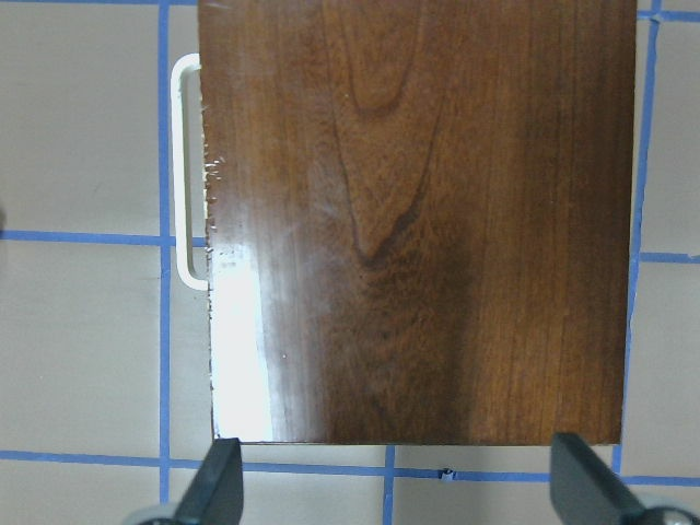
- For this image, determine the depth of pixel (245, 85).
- ~30.2 cm.
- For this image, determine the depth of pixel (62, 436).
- ~54.7 cm.
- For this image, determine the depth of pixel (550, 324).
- ~31.9 cm.
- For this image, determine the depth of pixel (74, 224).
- ~52.6 cm.
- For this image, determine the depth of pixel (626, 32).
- ~29.9 cm.
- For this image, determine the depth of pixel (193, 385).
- ~53.9 cm.
